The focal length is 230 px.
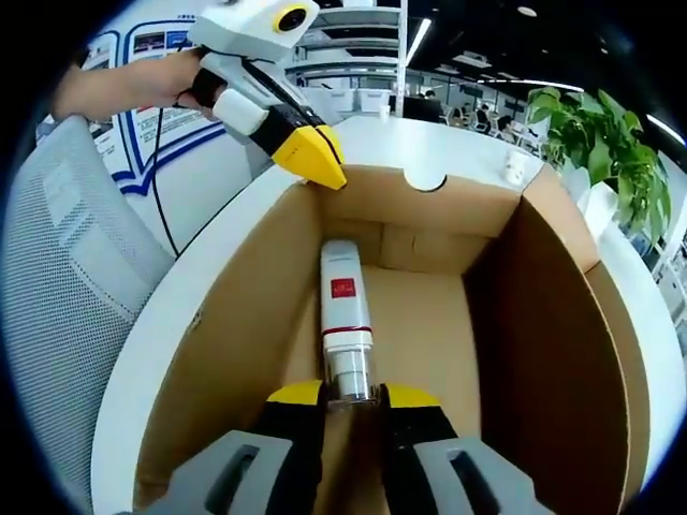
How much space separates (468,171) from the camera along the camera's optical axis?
41.6 centimetres

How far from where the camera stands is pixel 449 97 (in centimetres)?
386.2

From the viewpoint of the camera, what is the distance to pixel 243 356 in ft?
0.276

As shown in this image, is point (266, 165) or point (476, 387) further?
point (266, 165)

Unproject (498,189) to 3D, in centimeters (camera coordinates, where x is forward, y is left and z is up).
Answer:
(12.5, -10.0, 6.0)

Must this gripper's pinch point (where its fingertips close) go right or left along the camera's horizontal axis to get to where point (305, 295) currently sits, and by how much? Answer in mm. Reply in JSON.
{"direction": "left", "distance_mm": 44}

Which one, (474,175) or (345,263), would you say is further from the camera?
(474,175)

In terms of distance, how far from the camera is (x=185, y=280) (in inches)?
7.33

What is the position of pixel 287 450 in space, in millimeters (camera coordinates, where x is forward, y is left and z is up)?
(52, 20, -53)

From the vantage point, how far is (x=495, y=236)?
14.7 cm

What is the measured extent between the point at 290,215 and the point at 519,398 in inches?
6.61

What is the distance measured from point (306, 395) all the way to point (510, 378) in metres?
0.119

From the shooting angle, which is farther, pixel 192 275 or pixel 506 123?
pixel 506 123

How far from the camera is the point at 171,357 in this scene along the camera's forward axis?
12.9 centimetres

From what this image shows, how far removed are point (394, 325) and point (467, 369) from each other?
60mm

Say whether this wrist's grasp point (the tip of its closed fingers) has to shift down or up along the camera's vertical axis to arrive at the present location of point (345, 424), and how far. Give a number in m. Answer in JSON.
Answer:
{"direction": "down", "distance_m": 0.027}

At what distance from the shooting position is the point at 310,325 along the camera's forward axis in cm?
15.1

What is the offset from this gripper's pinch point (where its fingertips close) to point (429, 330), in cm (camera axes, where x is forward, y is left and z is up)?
(2.3, -4.3, 1.7)

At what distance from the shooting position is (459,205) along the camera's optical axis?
139 mm

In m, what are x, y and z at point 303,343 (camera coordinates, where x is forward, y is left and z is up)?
(0.142, 0.033, -0.044)

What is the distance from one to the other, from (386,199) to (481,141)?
43.04 inches

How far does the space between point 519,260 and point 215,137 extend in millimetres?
2086

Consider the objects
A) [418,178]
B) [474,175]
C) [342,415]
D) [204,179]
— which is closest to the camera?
[342,415]

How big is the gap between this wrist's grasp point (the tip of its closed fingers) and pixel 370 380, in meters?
0.022

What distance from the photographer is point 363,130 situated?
69.5 cm

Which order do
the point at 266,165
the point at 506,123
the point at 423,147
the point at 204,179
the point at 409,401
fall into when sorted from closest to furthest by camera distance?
the point at 409,401, the point at 423,147, the point at 204,179, the point at 266,165, the point at 506,123

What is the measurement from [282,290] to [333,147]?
9.8cm
